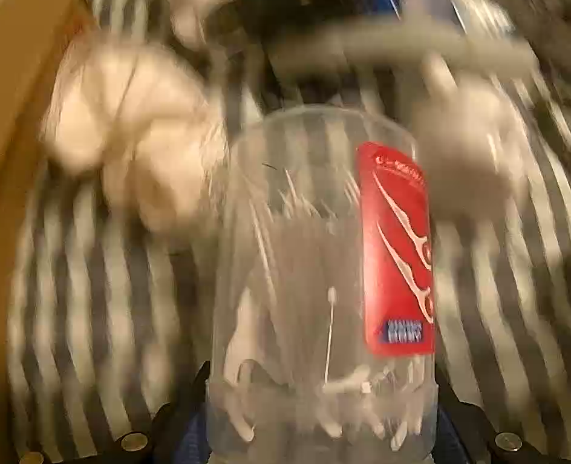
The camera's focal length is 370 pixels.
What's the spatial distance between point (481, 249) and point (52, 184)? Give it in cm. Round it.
I'd say 20 cm.

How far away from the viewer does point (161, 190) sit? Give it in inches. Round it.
Roughly 5 in from the viewpoint.

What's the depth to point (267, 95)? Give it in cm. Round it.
18 cm from the camera.

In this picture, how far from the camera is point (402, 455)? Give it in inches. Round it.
The camera is 3 in from point (402, 455).

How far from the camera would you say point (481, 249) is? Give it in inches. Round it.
About 5 in.

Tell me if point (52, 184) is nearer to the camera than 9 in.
Yes

